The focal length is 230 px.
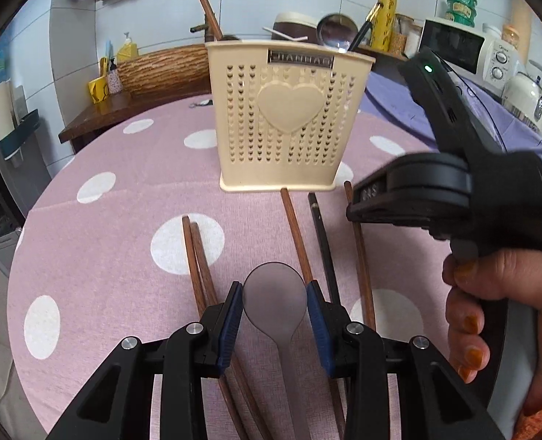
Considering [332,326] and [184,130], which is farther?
[184,130]

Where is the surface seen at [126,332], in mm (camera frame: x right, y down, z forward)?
(-111, 84, 129)

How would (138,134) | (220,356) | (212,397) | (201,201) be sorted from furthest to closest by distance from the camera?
(138,134), (201,201), (212,397), (220,356)

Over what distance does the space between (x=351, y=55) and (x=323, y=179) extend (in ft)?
0.455

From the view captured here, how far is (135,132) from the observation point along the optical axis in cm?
36.0

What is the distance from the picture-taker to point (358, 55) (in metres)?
0.138

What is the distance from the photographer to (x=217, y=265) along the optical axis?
0.178 m

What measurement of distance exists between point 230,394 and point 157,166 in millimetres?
280

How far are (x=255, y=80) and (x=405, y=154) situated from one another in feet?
0.436

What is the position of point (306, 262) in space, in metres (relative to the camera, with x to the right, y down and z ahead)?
(0.029, 0.034, 0.180)

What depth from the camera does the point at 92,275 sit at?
15.7 cm

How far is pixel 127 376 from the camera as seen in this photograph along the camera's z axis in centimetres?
4.6

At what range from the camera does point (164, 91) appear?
555 mm

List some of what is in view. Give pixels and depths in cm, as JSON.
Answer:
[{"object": "spoon", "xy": [275, 294], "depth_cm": 11.1}, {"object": "holder", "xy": [288, 129], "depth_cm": 19.3}]

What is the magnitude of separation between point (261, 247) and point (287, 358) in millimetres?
96

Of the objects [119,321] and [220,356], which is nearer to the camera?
[220,356]

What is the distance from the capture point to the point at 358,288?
0.554 feet

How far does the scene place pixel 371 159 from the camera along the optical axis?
1.037 ft
